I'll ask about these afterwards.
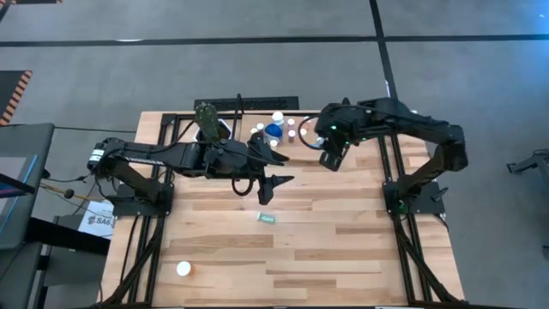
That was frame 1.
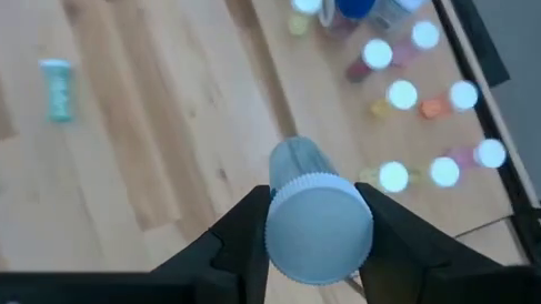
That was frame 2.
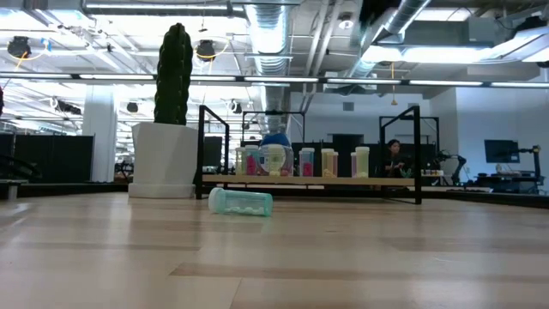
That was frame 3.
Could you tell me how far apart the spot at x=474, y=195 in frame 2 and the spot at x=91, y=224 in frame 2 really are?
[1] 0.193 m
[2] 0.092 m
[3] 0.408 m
[3]
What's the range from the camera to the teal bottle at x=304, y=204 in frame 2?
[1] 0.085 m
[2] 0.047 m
[1]
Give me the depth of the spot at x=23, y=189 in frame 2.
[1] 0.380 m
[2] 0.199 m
[1]
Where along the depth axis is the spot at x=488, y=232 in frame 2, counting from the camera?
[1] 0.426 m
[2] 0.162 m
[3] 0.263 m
[1]
